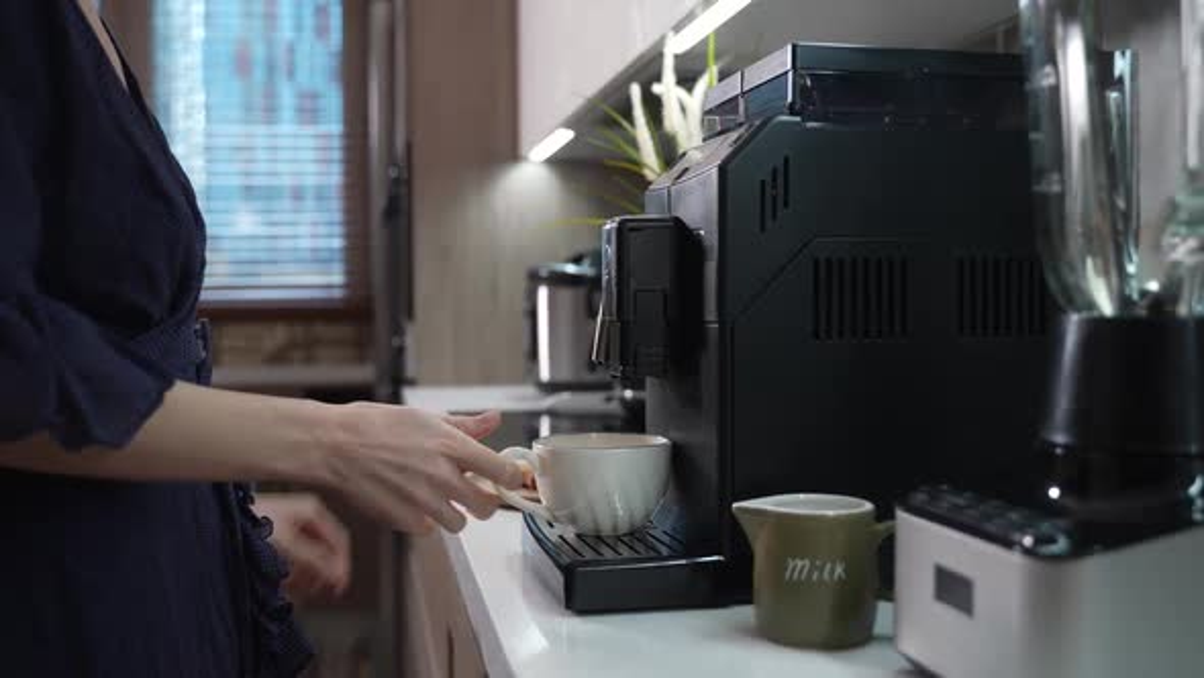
Does the green mug surpass 0.05 metres in width? (Y/N) Y.
What is the maximum extent of the white ceramic cup? The estimated length of the white ceramic cup is 0.12 metres.
Depth reading at the coffee machine drip tray? The depth of the coffee machine drip tray is 1.33 metres.
What's the end-to-end length of the black espresso machine? Measured along its longest side, the black espresso machine is about 0.47 metres.
i need the depth for the white ceramic cup Along the camera's viewing axis, the white ceramic cup is 1.38 metres out.
